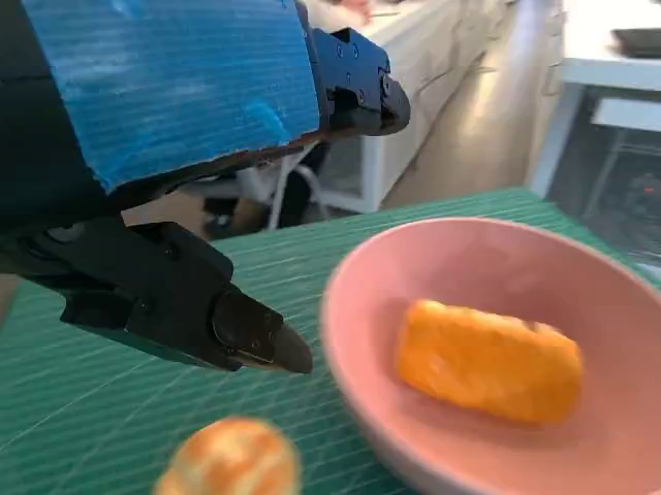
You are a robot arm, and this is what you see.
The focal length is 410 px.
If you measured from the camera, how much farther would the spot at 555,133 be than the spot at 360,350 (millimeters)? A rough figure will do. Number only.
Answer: 718
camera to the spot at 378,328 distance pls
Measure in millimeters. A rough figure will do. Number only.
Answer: 269
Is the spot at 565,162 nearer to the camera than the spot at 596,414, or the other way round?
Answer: spot at 596,414
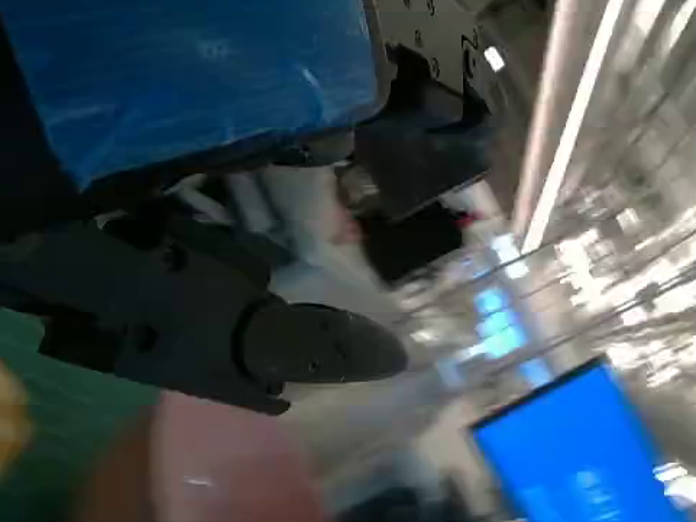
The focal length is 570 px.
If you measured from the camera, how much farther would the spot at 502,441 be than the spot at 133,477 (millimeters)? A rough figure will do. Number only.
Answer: 892
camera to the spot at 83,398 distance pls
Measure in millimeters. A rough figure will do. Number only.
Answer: 376
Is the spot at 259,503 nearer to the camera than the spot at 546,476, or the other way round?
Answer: spot at 259,503
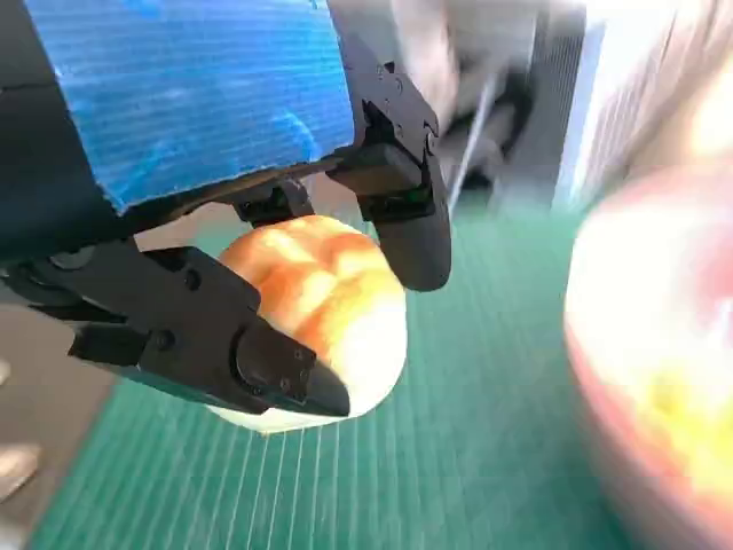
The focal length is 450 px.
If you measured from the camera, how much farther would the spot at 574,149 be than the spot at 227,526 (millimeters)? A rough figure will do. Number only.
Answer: 921
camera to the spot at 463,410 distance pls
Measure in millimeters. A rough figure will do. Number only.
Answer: 249
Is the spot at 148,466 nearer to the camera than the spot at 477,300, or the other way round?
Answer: spot at 148,466
